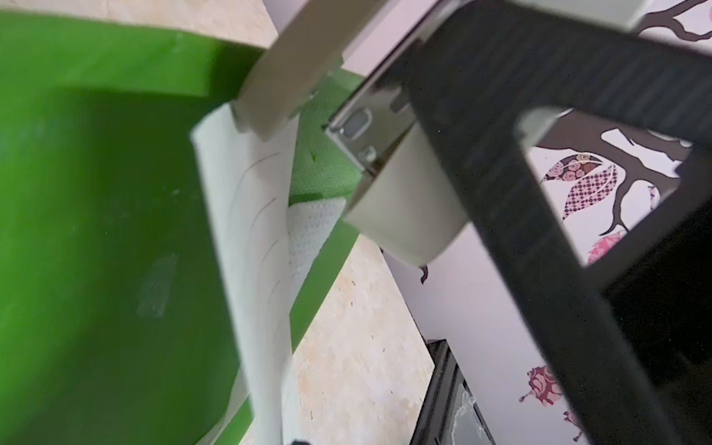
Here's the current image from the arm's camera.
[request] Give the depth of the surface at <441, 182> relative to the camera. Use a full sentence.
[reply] From the lens, the surface at <441, 182> is about 7.2 centimetres away.
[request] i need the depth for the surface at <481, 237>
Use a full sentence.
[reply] Looking through the camera, the surface at <481, 237> is about 6.8 centimetres away.
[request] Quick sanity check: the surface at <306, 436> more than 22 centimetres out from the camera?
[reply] Yes.
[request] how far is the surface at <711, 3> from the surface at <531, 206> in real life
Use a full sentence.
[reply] The vector from the surface at <531, 206> to the surface at <711, 3> has a length of 74.8 centimetres.
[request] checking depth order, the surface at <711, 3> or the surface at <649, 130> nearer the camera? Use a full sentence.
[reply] Comparing the surface at <711, 3> and the surface at <649, 130>, the smaller distance from the camera belongs to the surface at <649, 130>.
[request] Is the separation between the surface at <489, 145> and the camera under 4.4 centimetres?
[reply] No.
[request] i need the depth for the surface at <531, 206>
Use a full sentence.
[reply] From the lens, the surface at <531, 206> is about 6.6 centimetres away.
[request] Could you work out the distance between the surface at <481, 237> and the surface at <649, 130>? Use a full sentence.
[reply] The surface at <481, 237> and the surface at <649, 130> are 2.2 centimetres apart.
